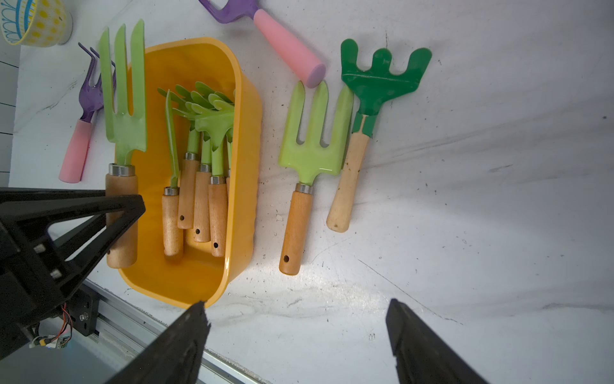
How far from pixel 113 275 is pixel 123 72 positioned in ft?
1.025

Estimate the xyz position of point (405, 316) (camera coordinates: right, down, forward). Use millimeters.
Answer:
(41, 45, 83)

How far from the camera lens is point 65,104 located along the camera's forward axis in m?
0.390

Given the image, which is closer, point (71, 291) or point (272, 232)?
point (71, 291)

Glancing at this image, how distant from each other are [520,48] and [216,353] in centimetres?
43.0

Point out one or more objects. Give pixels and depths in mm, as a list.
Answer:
- held rake [124,109]: 185 mm
- dark-green rake [375,83]: 200 mm
- light-green rake [312,149]: 223 mm

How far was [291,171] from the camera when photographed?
0.243 m

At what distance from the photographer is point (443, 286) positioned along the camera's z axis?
193mm

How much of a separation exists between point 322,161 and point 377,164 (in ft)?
0.175

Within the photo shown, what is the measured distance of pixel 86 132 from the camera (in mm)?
351

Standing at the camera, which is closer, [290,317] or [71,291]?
[71,291]

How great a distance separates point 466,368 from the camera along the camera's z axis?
62 mm

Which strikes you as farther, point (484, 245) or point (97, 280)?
point (97, 280)

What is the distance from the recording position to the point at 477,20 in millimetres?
183

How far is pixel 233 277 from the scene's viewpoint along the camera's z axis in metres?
0.203

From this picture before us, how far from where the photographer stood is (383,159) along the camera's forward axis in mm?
210

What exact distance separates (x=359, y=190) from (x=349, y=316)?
12.1cm

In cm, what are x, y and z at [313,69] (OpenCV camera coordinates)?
(1.4, -11.2, 21.2)
